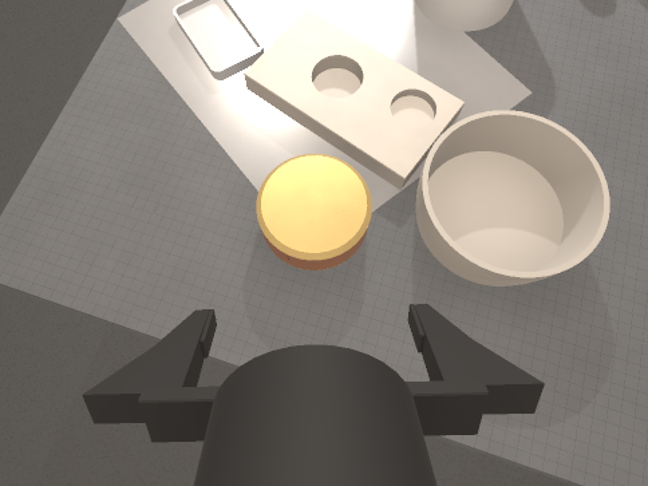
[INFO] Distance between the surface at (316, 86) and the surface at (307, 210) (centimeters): 13.6
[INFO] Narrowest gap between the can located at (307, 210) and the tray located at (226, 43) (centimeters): 11.7
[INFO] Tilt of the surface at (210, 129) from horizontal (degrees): 2
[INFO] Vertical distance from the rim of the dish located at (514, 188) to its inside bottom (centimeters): 4.3
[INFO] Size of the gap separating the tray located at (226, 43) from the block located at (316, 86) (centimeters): 1.0
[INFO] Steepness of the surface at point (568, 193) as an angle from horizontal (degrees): 81
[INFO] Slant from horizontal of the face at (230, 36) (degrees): 0
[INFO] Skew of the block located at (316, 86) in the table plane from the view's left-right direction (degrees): 37
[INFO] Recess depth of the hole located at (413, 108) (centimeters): 0.9
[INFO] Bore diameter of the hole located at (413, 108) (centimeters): 3.8
